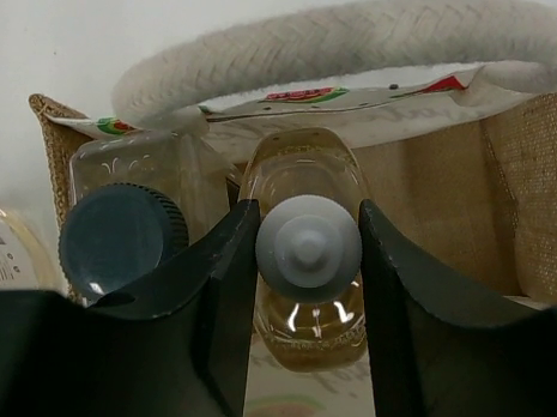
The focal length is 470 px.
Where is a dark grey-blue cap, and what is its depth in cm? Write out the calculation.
Pixel: (122, 229)
Edges: (61, 265), (172, 202)
Span in pixels = sqrt((172 - 61)**2 + (265 - 202)**2) = 128 px
Physical span ~ 3.6 cm
Depth = focal length * physical span / span in pixels = 470 * 3.6 / 128 = 13.2 cm
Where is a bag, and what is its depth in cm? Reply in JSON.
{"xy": [534, 195], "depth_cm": 23.1}
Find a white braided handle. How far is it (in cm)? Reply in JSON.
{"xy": [538, 48], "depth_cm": 7.1}
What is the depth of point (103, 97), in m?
0.331
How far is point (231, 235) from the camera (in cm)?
11.2
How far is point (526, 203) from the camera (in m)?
0.239
